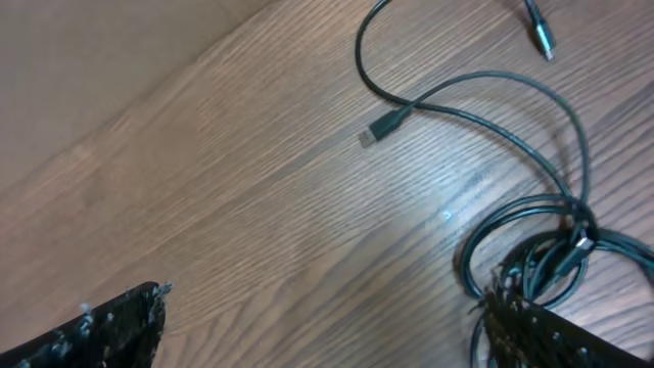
Is the separation between the coil near (541, 255) and the tool tip below 0.5 meters? Answer yes or no.
yes

